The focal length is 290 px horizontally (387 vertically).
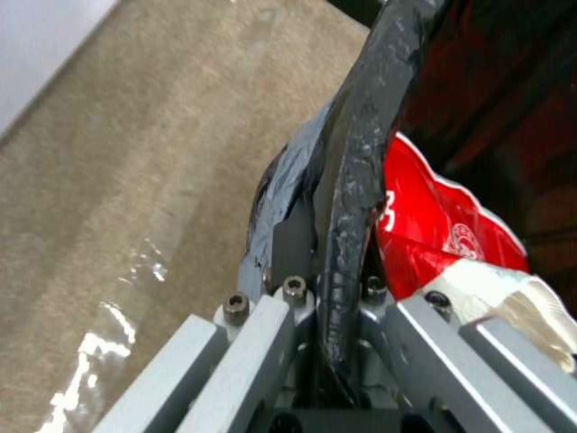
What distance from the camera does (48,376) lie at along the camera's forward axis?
1.035ft

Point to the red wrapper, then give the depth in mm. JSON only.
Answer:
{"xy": [438, 228], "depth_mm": 168}

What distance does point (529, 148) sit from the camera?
19.5 cm

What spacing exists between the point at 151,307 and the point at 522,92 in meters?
0.387

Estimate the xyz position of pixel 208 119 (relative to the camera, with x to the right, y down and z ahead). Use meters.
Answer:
(-0.123, -0.109, 0.450)

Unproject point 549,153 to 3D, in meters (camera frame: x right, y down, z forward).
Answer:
(0.170, -0.030, 0.190)

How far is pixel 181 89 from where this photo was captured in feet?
1.488

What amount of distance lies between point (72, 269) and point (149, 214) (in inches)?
3.87

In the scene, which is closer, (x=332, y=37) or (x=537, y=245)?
(x=537, y=245)

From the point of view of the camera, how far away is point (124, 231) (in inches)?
14.77

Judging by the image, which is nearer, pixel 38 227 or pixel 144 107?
pixel 38 227

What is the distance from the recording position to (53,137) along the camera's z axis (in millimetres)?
385

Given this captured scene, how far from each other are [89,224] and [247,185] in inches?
8.09

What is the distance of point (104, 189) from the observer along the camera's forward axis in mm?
384

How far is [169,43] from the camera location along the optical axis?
472 millimetres

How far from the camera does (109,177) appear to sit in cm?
38.9

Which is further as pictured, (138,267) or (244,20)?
(244,20)

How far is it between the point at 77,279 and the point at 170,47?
294mm
